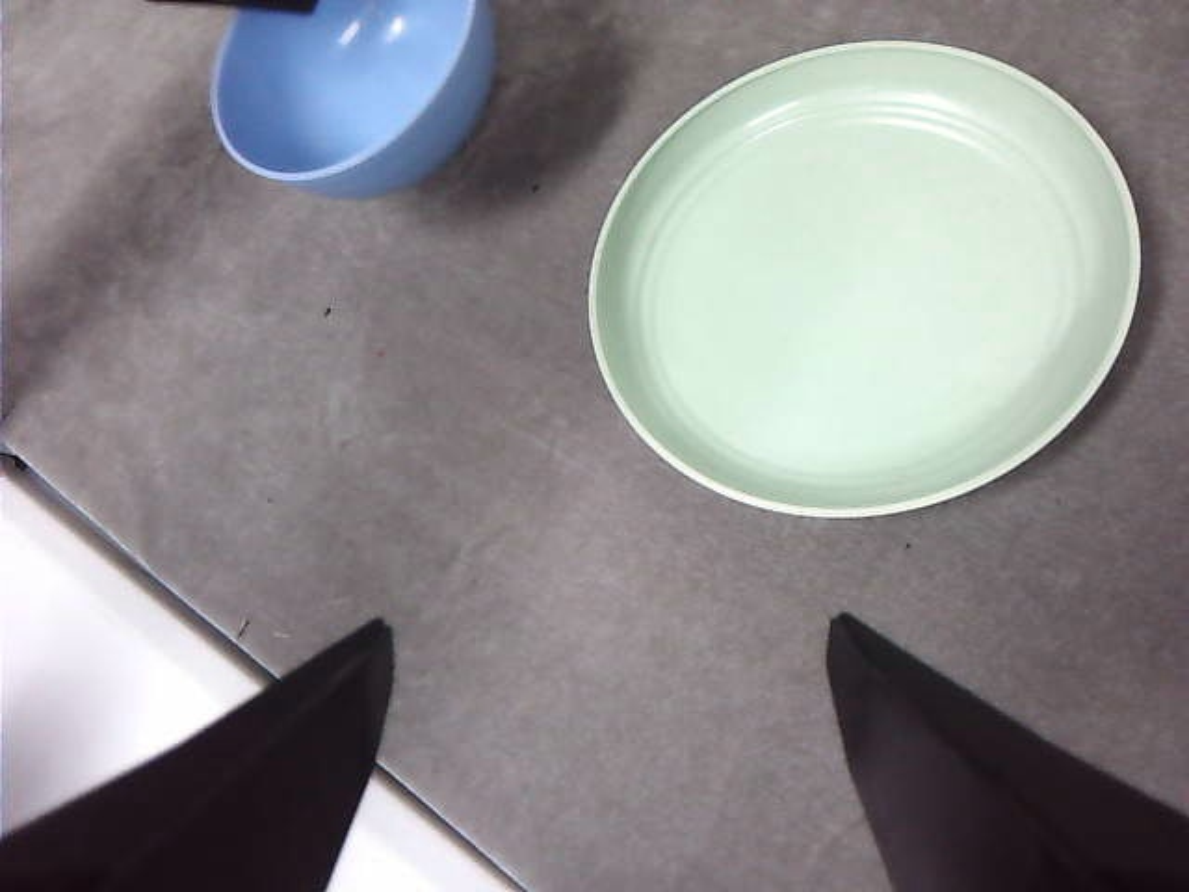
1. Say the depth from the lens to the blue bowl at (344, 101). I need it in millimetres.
439 millimetres
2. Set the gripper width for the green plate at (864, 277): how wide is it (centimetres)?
20 centimetres
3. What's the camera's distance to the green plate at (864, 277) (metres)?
0.34 metres
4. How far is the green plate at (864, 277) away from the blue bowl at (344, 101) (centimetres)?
28 centimetres
